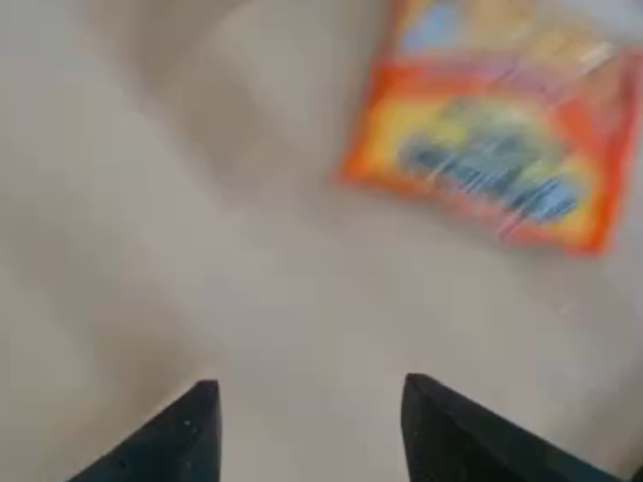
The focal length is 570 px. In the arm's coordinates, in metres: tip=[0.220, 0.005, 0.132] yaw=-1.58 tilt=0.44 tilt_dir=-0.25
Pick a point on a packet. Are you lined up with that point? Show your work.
Packet: pixel (503, 114)
Going straight down, the gripper lands at: (246, 375)
Offset right in the image ~ 0.116 m
Offset up in the image ~ 0.120 m
Image right, in the arm's axes = (cos(yaw), sin(yaw)) = (cos(-1.58), sin(-1.58)) = (-0.009, -1.000)
Image up, in the arm's axes = (-sin(yaw), cos(yaw)) = (1.000, -0.009)
Move = offset right * image right + offset up * image up = 0.116 * (-0.009, -1.000) + 0.120 * (1.000, -0.009) = (0.119, -0.117) m
Target = tip + move = (0.220, 0.005) + (0.119, -0.117) = (0.339, -0.112) m
Distance to move = sqrt(0.119**2 + (-0.117)**2) = 0.167 m
Lined up (within 0.02 m)? 0.167 >= 0.02, so no
